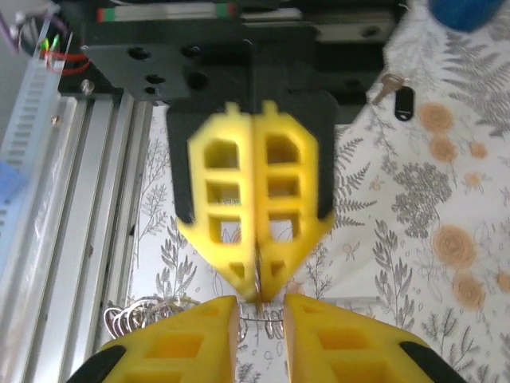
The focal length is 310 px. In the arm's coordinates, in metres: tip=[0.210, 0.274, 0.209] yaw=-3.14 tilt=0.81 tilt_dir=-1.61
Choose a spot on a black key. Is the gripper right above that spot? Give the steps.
Black key: at (404, 96)
Where the gripper would land: (260, 310)
Offset right in the picture ≈ 0.179 m
Offset up in the picture ≈ 0.229 m
Picture right, in the arm's axes = (cos(yaw), sin(yaw)) = (cos(-3.14), sin(-3.14)) = (-1.000, -0.002)
Picture up, in the arm's axes = (-sin(yaw), cos(yaw)) = (0.002, -1.000)
Move = offset right × picture right + offset up × picture up = 0.179 × (-1.000, -0.002) + 0.229 × (0.002, -1.000) = (-0.179, -0.229) m
Target = tip + move = (0.210, 0.274) + (-0.179, -0.229) = (0.031, 0.045) m
Distance to move = √((-0.179)² + (-0.229)²) = 0.291 m
Lined up (within 0.02 m)? 0.291 ≥ 0.02, so no
